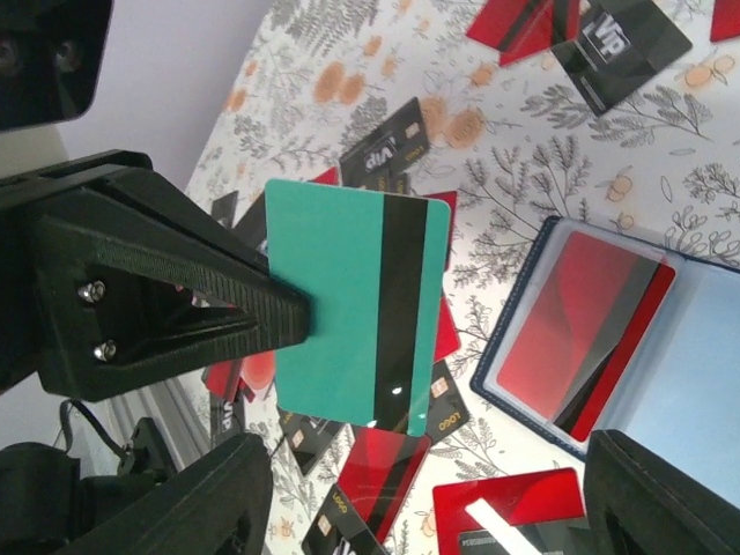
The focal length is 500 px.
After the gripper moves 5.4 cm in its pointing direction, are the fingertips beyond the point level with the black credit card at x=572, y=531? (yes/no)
No.
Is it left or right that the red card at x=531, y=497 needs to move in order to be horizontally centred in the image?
Left.
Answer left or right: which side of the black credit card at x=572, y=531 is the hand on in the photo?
Left.
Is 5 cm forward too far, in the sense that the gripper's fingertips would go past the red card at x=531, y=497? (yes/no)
No.
